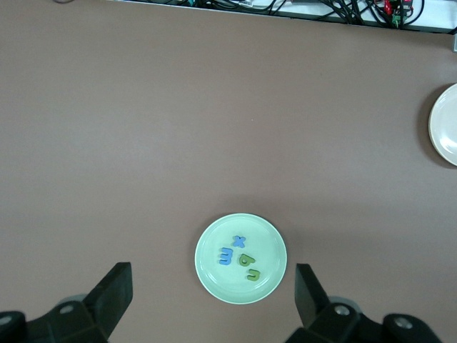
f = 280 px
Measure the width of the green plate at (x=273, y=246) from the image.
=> Approx. 0.201 metres.
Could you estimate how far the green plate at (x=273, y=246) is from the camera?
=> Approx. 0.620 metres.
